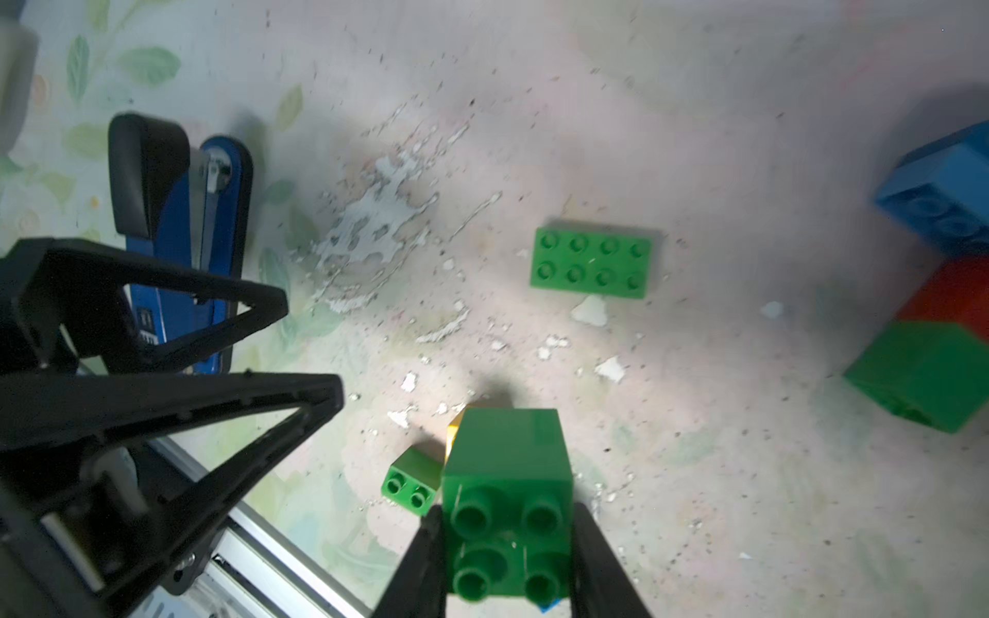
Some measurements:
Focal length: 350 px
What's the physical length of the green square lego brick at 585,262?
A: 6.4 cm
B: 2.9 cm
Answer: A
